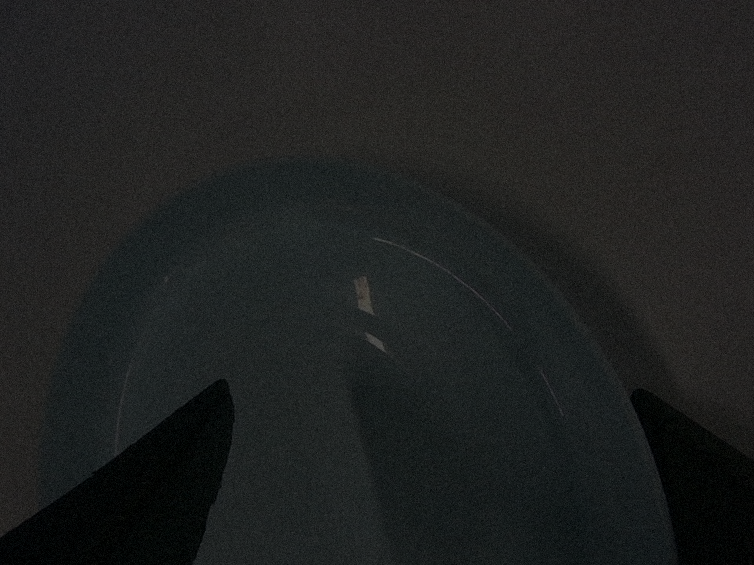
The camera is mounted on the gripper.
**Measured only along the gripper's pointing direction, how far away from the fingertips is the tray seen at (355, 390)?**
0.8 inches.

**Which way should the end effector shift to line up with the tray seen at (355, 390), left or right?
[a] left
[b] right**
a

